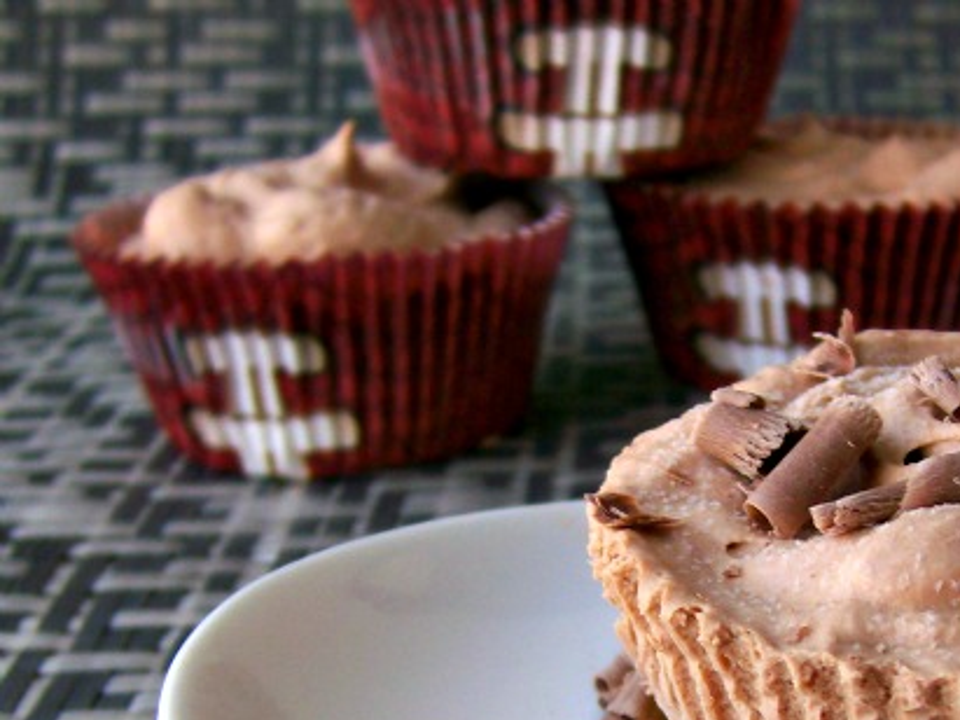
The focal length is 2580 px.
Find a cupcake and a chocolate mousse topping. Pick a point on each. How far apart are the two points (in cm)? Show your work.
Cupcake: at (330, 309), depth ≈ 36.4 cm
Chocolate mousse topping: at (321, 209), depth ≈ 36.5 cm
Gap in the image plane ≈ 1.4 cm
Depth gap = 36.5 - 36.4 = 0.1 cm
Distance = √(gap in the image plane² + depth gap²) = √(1.4² + 0.1²) = 1.4 cm
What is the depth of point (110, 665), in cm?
32.6
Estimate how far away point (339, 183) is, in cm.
37.6
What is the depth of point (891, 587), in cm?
24.7
